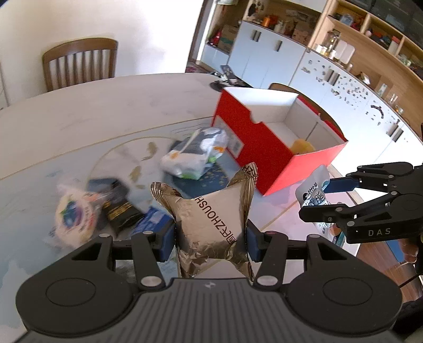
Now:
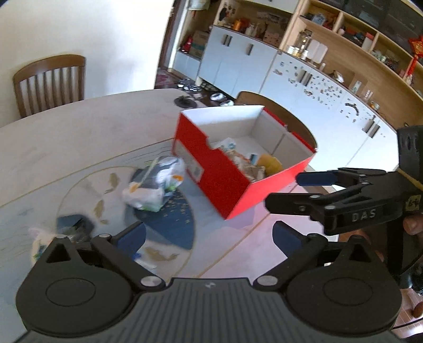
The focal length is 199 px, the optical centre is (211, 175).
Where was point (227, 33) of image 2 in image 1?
[256, 28]
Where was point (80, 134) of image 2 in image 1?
[117, 106]
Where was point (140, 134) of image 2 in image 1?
[178, 110]
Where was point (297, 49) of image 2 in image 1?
[325, 48]
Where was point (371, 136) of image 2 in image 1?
[395, 140]
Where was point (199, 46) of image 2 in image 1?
[228, 40]
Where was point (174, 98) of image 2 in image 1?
[210, 82]
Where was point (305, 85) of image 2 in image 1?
[333, 84]
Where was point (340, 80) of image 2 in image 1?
[367, 81]
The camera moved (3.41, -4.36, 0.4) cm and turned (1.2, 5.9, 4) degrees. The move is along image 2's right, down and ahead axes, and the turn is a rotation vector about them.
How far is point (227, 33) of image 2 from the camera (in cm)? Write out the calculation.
Same point in image 1: (256, 28)
Lens distortion: too large to triangulate
Depth by eye ≈ 195.0 cm
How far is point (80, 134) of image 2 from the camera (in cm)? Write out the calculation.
Same point in image 1: (117, 106)
Lens distortion: too large to triangulate
Depth by eye ≈ 39.5 cm
